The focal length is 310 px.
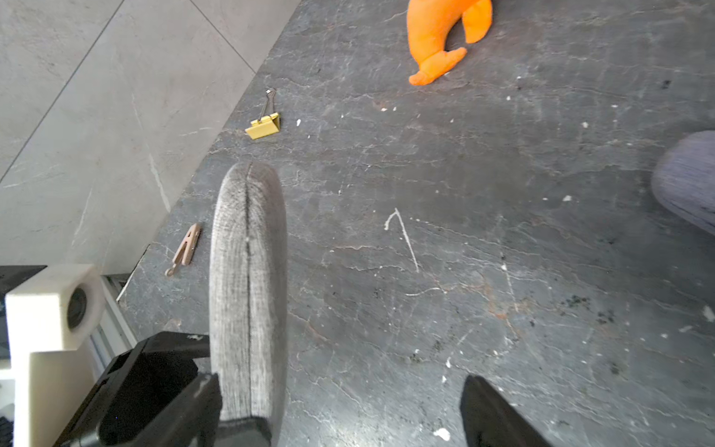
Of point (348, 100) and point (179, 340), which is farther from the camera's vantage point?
point (348, 100)

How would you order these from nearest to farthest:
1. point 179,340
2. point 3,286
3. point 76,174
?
1. point 3,286
2. point 179,340
3. point 76,174

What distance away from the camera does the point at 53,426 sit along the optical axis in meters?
0.145

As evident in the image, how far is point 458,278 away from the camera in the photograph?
0.985 feet

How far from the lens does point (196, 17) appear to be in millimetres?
478

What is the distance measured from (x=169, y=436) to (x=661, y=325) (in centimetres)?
30.9

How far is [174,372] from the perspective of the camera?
0.197 meters

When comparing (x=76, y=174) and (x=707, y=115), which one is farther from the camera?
(x=76, y=174)

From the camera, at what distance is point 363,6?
46.0 cm

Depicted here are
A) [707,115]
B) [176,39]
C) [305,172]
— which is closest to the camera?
[707,115]

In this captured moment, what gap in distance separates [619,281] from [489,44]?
25.7 cm

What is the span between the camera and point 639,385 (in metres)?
0.233

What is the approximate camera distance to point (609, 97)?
291 mm

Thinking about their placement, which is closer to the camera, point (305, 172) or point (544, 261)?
point (544, 261)

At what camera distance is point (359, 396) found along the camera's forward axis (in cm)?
30.6

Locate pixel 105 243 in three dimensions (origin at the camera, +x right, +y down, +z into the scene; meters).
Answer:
(-0.425, 0.031, 0.510)

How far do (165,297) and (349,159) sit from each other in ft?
1.077

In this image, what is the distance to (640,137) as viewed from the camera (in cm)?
27.3

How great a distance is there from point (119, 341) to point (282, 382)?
17.90 inches

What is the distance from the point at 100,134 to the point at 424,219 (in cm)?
48.0

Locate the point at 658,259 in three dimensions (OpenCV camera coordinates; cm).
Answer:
(22.6, 2.5, 24.7)

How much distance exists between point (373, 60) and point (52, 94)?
424mm

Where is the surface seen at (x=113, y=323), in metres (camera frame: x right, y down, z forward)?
(-0.380, 0.144, 0.478)
